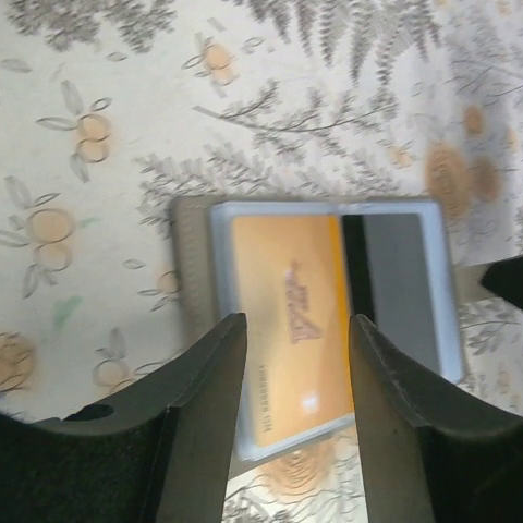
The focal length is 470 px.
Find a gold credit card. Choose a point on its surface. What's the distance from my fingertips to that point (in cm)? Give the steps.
Where the fingertips would meet: at (298, 325), depth ≈ 14.9 cm
Gold credit card: at (291, 283), depth ≈ 18.6 cm
Ahead = object depth - fingertip depth = 18.6 - 14.9 = 3.7 cm
Right of the fingertips ≈ -0.3 cm
Down from the fingertips ≈ -1.2 cm
Straight-line distance = √(ahead² + right² + down²) = √(3.7² + (-0.3)² + (-1.2)²) = 3.9 cm
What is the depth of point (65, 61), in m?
0.154
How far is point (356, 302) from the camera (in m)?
0.208
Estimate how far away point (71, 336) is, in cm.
14.8
